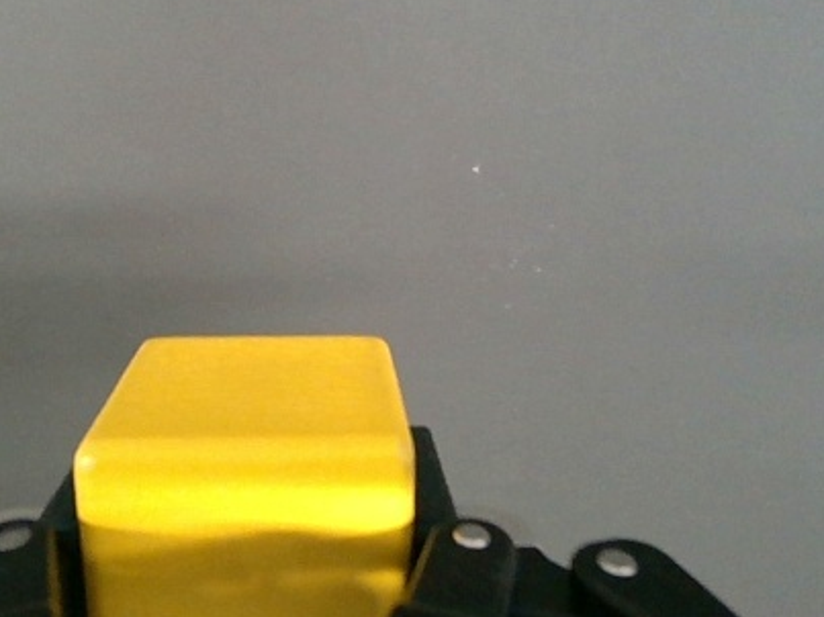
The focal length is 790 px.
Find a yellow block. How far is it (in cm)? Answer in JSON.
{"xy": [244, 466], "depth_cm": 10.8}
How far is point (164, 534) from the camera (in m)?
0.109
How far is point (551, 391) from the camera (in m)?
0.573
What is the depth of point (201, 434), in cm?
11.2
